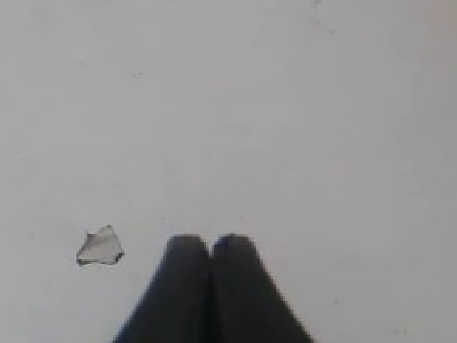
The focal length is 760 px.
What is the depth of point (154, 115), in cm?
42.8
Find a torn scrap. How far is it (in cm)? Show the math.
Pixel: (99, 250)
Endpoints: (77, 259), (119, 242)
Size in the image = √((119 − 77)² + (259 − 242)²) = 45 px
Actual size ≈ 2.1 cm
Distance from the camera = focal length × actual size / size in the image = 760 × 2.1 / 45 = 35.5 cm
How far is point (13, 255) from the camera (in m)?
0.344
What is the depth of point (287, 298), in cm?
34.1
